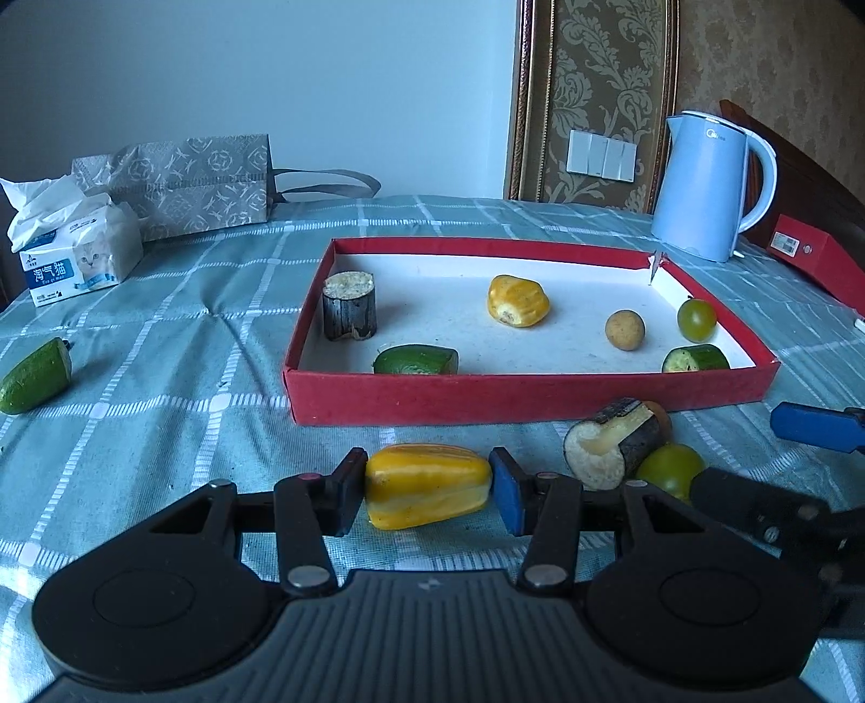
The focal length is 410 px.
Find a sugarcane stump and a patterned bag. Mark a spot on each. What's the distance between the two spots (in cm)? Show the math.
Sugarcane stump: pixel (350, 305), depth ≈ 23.9 cm
Patterned bag: pixel (190, 183), depth ≈ 40.9 cm
Difference in the image plane ≈ 31.5 cm
Depth difference = 40.9 − 23.9 = 17.0 cm
Total distance = √(difference in the image plane² + depth difference²) = √(31.5² + 17.0²) = 35.8 cm
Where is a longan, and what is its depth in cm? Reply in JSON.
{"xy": [625, 329], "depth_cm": 25.2}
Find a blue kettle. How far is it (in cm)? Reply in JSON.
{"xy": [709, 186], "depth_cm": 46.8}
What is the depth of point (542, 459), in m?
0.182
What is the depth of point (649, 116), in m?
0.670
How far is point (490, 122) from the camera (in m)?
0.675
